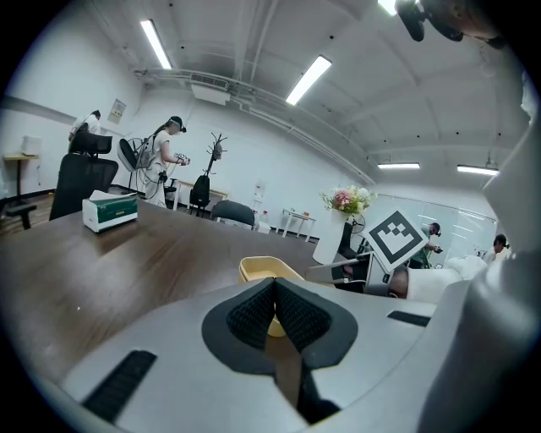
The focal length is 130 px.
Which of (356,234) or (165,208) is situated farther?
(356,234)

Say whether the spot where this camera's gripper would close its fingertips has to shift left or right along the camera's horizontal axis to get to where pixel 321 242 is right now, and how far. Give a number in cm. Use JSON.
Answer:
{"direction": "right", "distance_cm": 20.6}

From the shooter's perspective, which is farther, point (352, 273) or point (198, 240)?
point (198, 240)

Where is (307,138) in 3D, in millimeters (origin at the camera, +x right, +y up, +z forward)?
(931, 1983, 2929)

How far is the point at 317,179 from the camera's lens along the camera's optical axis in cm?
363.4

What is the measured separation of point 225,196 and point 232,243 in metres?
2.04

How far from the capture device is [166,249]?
0.26 metres

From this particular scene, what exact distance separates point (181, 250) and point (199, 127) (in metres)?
3.53

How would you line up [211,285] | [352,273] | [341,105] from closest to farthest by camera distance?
[352,273] → [211,285] → [341,105]

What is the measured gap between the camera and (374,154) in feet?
11.15

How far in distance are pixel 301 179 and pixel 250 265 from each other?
352.0cm

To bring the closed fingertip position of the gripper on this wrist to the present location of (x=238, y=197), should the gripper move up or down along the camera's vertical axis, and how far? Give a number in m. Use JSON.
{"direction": "up", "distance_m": 0.501}

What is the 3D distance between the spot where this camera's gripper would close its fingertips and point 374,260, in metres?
0.12

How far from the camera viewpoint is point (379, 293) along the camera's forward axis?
11.4 centimetres

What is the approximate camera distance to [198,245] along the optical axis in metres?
0.34

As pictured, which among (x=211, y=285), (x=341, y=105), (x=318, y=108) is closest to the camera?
(x=211, y=285)

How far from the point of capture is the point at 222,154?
2.83 meters

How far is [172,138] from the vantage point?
7.798ft

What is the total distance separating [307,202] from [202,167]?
2961 mm

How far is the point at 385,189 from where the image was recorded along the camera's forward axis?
346.1 cm

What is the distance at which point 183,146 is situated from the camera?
2524 millimetres

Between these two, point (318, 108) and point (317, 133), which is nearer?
point (318, 108)

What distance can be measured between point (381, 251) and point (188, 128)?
12.615 ft

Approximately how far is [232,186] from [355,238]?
4183mm

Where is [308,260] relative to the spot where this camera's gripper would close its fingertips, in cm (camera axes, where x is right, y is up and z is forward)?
(14.9, -13.2, 39.3)

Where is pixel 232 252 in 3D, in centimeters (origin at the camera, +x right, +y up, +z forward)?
(-11.7, -11.4, 37.5)

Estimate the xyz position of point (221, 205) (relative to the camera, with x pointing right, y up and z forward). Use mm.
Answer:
(-475, 90, 1168)
